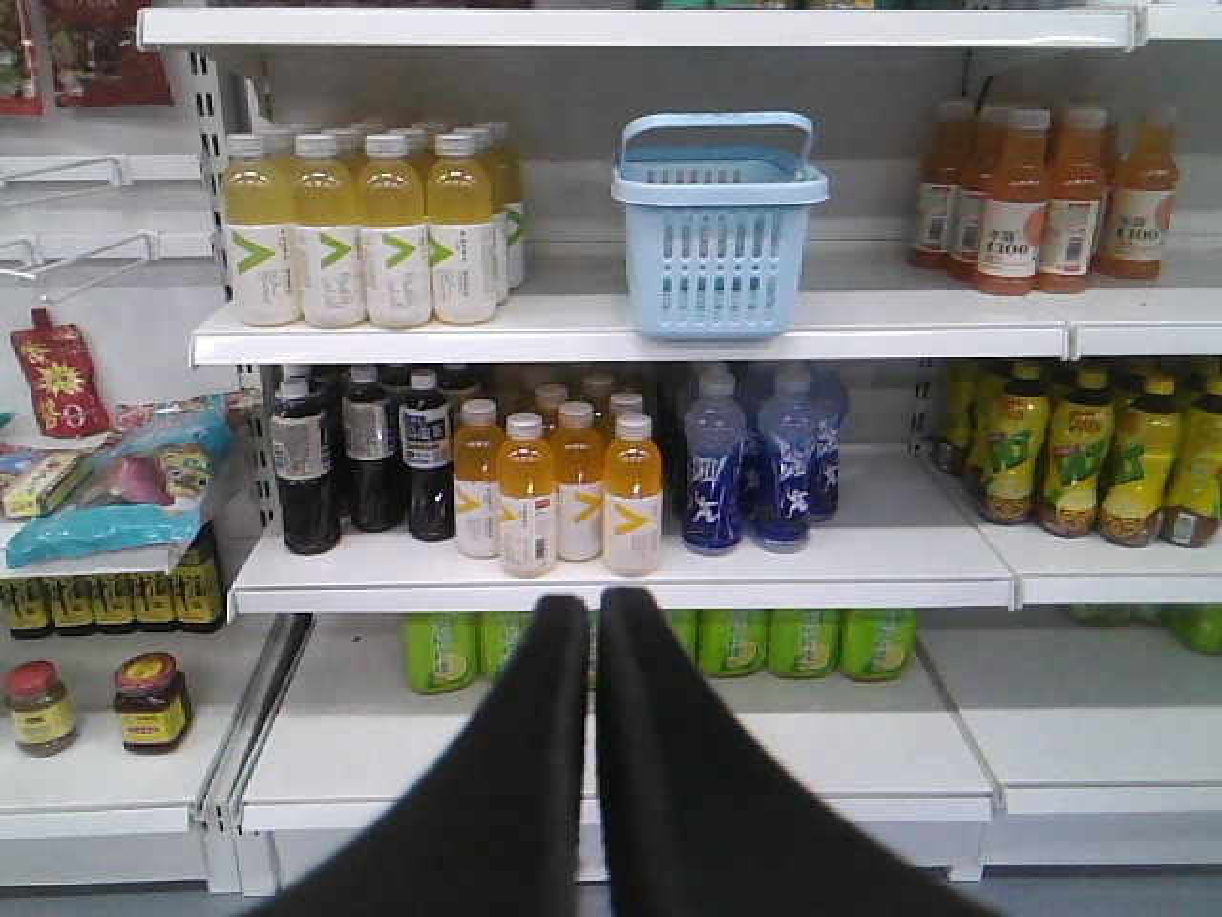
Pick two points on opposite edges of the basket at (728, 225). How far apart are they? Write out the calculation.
True size ≈ 16.3 cm
Opposite edges: (627, 227), (807, 224)
Size in the image = √((807 - 627)² + (227 - 224)²) = 180 px
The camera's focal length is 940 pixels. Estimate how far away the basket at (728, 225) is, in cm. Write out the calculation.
Depth = focal length · true size / size in the image = 940 · 16.3 / 180 = 85.1 cm
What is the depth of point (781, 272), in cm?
87.6
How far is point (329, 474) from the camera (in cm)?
110.0
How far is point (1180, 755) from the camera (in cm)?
115.2
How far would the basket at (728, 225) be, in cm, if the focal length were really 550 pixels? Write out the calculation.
Depth = focal length · true size / size in the image = 550 · 16.3 / 180 = 49.8 cm
